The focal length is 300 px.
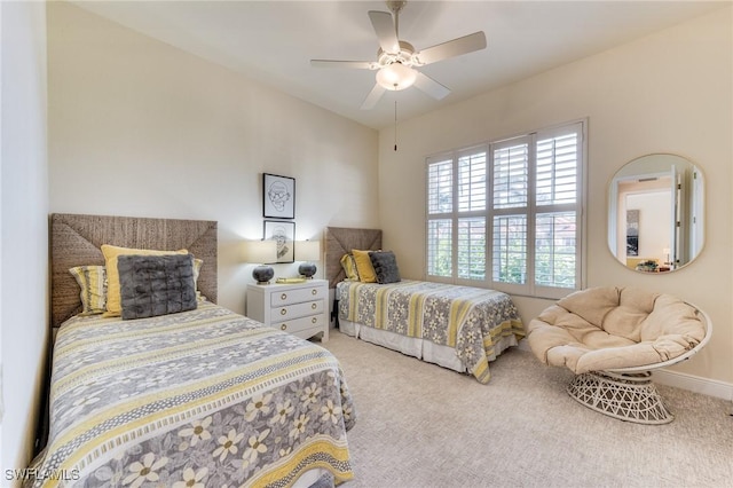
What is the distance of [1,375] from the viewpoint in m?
0.59

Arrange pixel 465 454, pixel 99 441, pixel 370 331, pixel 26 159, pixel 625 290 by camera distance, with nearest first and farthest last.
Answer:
1. pixel 99 441
2. pixel 26 159
3. pixel 465 454
4. pixel 625 290
5. pixel 370 331

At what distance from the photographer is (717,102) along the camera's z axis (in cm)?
222

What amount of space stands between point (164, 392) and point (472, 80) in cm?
362

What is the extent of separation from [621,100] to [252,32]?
3247 mm

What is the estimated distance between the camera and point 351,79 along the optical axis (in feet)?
10.2

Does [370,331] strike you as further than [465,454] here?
Yes

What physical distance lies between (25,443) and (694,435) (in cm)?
323

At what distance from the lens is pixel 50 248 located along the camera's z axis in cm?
204

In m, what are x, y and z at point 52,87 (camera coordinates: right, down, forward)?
(-2.21, -1.10, 2.08)

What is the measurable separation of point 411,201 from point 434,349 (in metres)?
2.17

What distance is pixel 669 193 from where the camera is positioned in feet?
7.97

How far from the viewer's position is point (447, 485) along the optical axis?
4.69 ft

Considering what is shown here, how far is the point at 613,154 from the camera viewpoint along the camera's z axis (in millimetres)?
2672

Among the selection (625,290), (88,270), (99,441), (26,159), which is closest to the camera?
(99,441)

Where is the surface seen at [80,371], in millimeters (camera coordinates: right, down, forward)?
(-1127, 504, 1164)

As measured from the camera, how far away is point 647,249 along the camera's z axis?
8.27ft

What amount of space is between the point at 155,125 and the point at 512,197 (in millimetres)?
3552

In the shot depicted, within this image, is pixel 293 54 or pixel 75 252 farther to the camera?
pixel 293 54

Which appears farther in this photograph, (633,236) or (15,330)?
(633,236)

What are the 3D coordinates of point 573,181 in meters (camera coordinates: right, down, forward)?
(2.02, -0.61, 2.88)

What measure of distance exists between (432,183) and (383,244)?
121 centimetres

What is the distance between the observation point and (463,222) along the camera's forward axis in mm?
3662
